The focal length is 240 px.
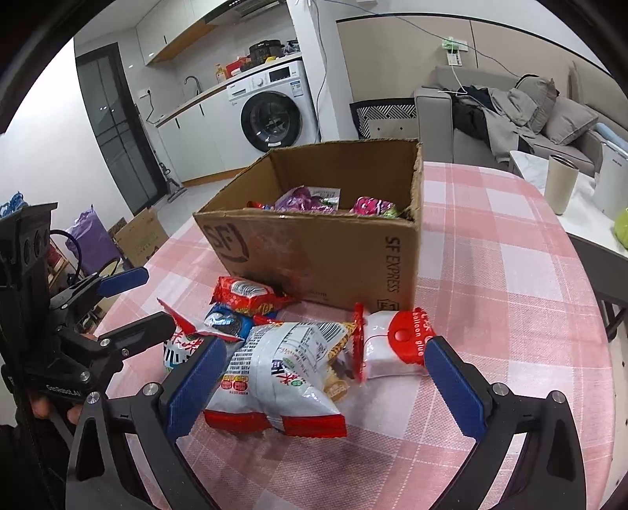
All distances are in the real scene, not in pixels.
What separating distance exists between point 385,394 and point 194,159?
2660mm

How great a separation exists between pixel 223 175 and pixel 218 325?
7.649 ft

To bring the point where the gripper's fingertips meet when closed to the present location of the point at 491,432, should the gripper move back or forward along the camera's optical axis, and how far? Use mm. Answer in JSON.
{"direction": "back", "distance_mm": 85}

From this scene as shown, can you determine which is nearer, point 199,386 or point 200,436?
point 199,386

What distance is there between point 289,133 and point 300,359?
67.51 inches

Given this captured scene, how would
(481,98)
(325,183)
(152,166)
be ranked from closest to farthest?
(325,183)
(481,98)
(152,166)

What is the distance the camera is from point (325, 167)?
0.292 metres

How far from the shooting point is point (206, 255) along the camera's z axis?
0.345 metres

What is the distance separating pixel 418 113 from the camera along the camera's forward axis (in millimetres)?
1007

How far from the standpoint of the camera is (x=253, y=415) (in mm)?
115

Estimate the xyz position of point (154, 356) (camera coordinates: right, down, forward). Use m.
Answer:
(-0.208, 0.103, 0.227)

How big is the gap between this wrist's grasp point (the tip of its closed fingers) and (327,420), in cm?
4.5

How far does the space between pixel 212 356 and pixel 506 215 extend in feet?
1.255

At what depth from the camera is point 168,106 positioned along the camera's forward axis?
1.840m

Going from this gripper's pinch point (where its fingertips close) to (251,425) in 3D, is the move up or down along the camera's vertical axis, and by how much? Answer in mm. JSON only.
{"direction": "down", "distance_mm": 54}

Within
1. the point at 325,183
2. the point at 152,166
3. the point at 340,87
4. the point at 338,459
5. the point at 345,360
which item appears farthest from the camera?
the point at 152,166

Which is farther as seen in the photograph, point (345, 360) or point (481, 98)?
point (481, 98)

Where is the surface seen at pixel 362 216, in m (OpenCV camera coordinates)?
(0.022, -0.033, 0.140)

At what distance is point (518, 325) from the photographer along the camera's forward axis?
0.167 meters

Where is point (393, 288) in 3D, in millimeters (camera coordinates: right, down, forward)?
(50, 12, 173)

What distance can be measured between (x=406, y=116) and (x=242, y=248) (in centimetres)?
192.4

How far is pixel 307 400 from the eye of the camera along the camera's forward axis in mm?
109

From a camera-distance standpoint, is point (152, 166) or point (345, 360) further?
point (152, 166)

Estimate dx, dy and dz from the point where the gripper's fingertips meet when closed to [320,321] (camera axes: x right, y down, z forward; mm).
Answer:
(-5, 10, 93)

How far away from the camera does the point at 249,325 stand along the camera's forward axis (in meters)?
0.197

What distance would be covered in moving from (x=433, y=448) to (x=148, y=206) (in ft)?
9.763

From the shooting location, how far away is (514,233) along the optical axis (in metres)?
0.245
